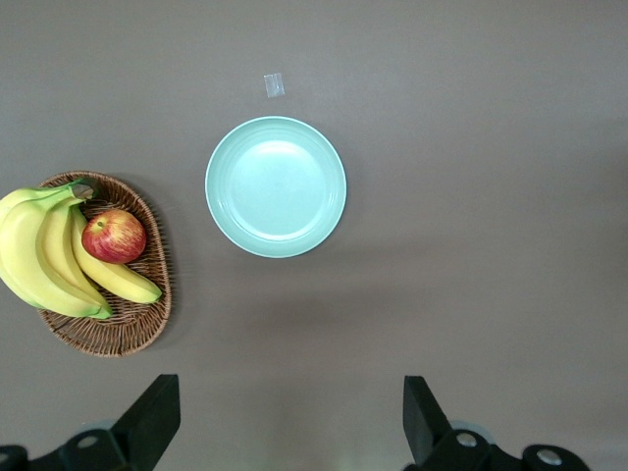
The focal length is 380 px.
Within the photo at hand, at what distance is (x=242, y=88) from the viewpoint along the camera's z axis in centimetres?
52.9

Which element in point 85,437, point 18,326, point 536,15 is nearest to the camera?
point 85,437

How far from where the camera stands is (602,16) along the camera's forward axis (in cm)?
50.9

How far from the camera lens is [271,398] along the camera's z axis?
2.053 ft

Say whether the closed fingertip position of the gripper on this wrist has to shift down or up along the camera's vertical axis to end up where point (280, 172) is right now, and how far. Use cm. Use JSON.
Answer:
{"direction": "up", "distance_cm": 16.0}

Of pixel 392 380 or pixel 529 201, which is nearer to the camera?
pixel 529 201

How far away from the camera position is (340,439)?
64.1 centimetres

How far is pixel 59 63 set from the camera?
1.718ft

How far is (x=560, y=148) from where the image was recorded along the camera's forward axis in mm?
543

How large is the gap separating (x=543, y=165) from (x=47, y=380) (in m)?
0.85

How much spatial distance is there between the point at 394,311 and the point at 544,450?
1.650ft

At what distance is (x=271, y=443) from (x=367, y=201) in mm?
438

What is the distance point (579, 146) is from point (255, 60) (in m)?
0.48

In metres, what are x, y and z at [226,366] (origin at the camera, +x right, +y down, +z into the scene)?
(-0.147, 0.205, 0.614)

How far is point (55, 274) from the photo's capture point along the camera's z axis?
493mm

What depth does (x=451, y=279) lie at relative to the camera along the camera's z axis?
1.912 feet

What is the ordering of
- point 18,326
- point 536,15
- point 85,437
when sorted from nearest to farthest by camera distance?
point 85,437, point 536,15, point 18,326

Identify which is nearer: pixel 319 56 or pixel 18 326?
pixel 319 56

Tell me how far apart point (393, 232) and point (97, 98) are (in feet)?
1.53

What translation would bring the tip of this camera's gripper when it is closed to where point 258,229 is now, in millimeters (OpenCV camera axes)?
(-76, -78, 397)

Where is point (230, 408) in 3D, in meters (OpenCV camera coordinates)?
(-0.145, 0.281, 0.630)

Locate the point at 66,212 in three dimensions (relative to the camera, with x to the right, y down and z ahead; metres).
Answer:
(-0.331, -0.036, 0.498)

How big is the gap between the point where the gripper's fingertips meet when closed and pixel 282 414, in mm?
522

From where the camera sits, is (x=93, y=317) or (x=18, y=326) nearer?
(x=93, y=317)

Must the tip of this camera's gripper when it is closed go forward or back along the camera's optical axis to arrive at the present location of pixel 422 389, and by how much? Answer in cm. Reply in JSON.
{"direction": "back", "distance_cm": 2.9}

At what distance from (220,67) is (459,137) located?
351mm

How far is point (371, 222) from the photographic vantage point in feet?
1.86
